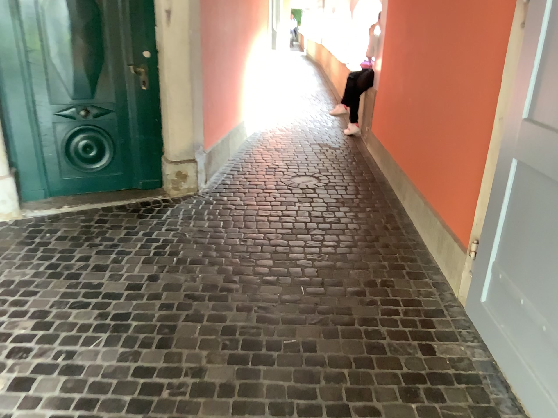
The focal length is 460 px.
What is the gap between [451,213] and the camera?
262 cm

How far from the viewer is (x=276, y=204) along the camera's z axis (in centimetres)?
354

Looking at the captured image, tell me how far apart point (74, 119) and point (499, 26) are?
2.85 m

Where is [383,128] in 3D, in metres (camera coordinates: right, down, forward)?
(1.03, -0.76, 4.36)

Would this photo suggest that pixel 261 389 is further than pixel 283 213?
No

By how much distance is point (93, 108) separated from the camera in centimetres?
347

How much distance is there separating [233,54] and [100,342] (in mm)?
3470

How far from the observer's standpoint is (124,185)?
12.3ft

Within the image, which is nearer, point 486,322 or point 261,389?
point 261,389

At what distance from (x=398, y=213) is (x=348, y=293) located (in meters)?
1.14

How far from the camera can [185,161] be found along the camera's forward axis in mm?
3656

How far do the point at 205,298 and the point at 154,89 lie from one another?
6.22 feet

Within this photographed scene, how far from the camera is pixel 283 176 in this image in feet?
13.4

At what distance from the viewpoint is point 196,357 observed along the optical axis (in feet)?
6.63

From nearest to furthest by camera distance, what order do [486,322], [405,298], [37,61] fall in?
[486,322] → [405,298] → [37,61]

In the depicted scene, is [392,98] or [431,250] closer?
[431,250]

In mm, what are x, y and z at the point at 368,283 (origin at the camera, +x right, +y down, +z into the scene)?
(523, 411, 2574)

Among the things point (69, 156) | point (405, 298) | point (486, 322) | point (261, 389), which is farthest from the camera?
point (69, 156)

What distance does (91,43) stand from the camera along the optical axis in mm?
3301

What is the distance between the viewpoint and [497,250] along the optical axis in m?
2.01

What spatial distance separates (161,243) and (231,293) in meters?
0.74

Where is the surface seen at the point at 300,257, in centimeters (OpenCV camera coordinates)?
(16, 29, 283)

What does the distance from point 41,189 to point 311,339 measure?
8.12 ft
